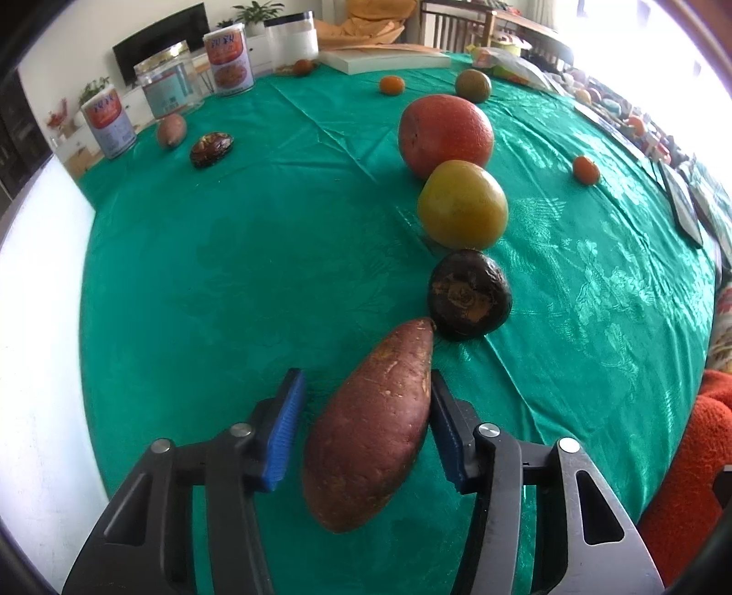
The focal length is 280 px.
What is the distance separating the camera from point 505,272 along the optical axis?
0.506 feet

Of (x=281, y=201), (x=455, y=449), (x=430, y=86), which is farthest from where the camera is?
(x=430, y=86)

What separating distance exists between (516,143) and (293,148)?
22.5 centimetres

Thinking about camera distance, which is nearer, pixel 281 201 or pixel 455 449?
pixel 455 449

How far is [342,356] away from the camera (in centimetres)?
13.3

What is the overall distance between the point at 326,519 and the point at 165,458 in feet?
0.179

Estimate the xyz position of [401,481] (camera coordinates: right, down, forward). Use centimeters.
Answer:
(1.3, 6.0, 8.0)

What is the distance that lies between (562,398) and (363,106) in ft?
1.060

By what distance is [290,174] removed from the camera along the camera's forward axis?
200mm

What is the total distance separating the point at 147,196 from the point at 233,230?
142mm

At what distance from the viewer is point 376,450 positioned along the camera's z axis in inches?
3.08

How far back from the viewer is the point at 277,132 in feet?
0.780

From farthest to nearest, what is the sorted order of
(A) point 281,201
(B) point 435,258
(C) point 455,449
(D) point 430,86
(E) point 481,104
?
(D) point 430,86
(E) point 481,104
(A) point 281,201
(B) point 435,258
(C) point 455,449

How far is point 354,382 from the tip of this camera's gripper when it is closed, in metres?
0.033

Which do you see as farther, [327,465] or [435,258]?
[435,258]

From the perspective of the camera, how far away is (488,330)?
12.5 centimetres

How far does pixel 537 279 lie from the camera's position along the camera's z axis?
0.498 ft

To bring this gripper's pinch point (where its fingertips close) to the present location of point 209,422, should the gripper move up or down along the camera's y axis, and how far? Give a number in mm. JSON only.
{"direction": "down", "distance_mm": 25}

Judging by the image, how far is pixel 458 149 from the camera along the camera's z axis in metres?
0.146

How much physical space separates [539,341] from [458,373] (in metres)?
0.053

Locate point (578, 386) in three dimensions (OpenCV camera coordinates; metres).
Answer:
(0.121, 0.047, 0.119)

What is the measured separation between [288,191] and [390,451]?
180 millimetres

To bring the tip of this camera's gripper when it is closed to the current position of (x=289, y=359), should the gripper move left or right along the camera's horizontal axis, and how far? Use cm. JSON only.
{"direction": "left", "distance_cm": 3.5}

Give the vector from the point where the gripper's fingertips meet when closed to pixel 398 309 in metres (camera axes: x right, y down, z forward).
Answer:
(0.019, -0.031, 0.013)

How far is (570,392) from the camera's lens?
118 millimetres

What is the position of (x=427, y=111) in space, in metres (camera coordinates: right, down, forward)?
(0.040, -0.118, 0.142)

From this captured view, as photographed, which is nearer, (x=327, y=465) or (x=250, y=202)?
(x=327, y=465)
